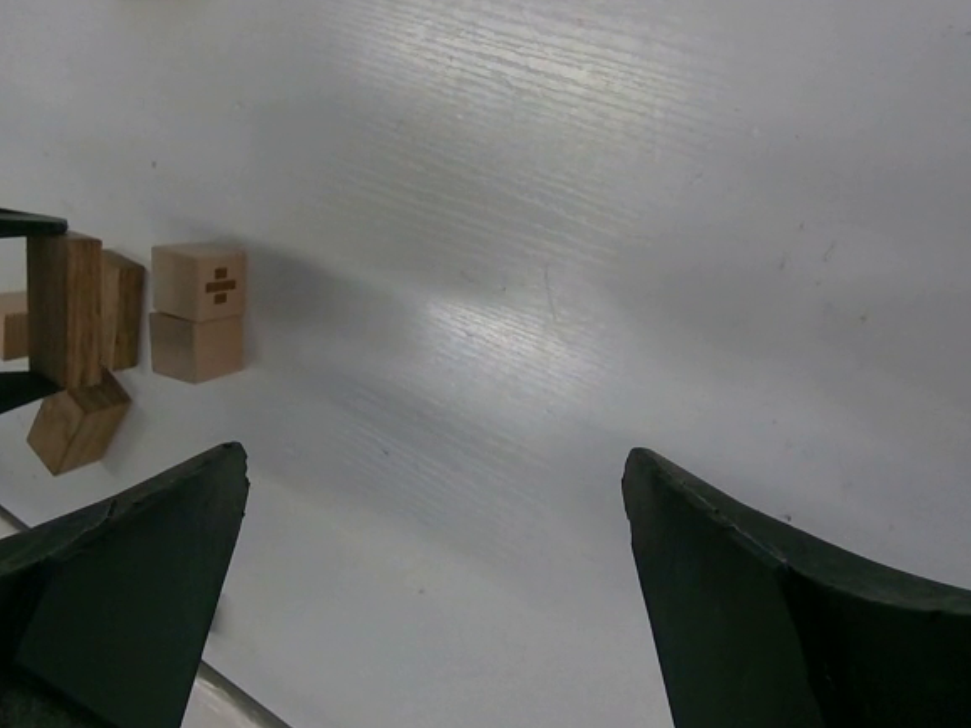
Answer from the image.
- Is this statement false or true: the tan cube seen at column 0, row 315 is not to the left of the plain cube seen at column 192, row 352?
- False
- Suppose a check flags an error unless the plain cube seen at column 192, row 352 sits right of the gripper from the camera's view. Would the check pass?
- No
